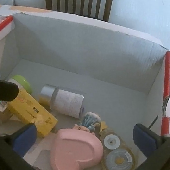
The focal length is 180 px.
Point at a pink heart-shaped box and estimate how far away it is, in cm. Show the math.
Location: (77, 151)
Edge pixels: (50, 149), (103, 149)
Span in pixels = 103 - 50 = 53 px
Physical span ≈ 6.7 cm
Depth = focal length × physical span / span in pixels = 180 × 6.7 / 53 = 22.8 cm
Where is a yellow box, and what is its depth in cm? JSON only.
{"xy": [31, 112], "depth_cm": 24.7}
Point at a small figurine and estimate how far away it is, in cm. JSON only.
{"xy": [89, 120], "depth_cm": 25.7}
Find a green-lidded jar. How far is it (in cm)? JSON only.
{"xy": [22, 83], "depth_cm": 28.0}
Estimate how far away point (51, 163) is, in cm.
21.1
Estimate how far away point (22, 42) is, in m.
0.328
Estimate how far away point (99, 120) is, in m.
0.262
